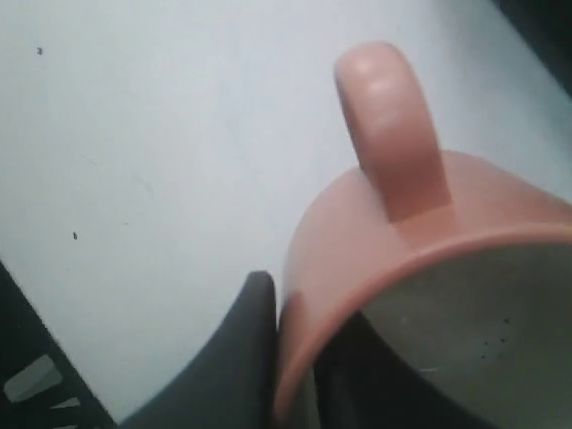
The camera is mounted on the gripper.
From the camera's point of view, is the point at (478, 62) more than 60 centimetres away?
No.
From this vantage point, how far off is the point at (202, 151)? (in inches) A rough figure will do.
~11 inches.
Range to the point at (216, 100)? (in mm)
~264 millimetres.
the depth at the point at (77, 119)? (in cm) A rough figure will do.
~26 centimetres.
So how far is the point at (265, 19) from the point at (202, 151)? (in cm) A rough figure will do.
~8 centimetres.
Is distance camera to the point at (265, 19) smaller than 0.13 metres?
No.
